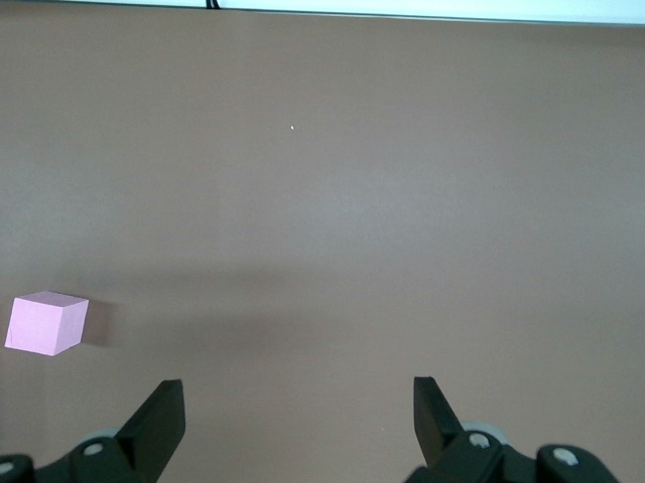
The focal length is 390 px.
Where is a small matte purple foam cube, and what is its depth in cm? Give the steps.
Pixel: (47, 319)
Edges: (40, 352), (52, 293)
Size in pixels = sqrt((52 - 40)**2 + (352 - 293)**2) = 60 px
Physical size ~ 7.7 cm
Depth = focal length * physical size / size in pixels = 390 * 7.7 / 60 = 50.0 cm
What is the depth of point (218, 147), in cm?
54.5
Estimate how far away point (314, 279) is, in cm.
55.4
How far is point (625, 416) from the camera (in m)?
0.579
